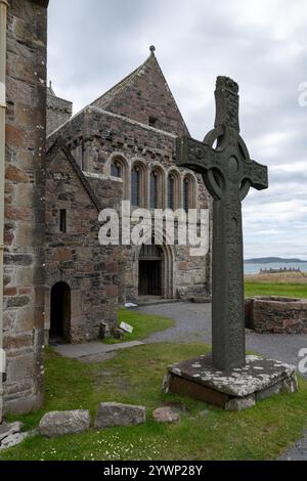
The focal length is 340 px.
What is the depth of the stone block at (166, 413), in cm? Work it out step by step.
Endpoints: (152, 414), (179, 414)
True size ≈ 33.6 cm
Size in pixels = 179 − 152 = 27 px
Depth = focal length × true size ÷ size in pixels = 340 × 33.6 ÷ 27 = 423.1 cm
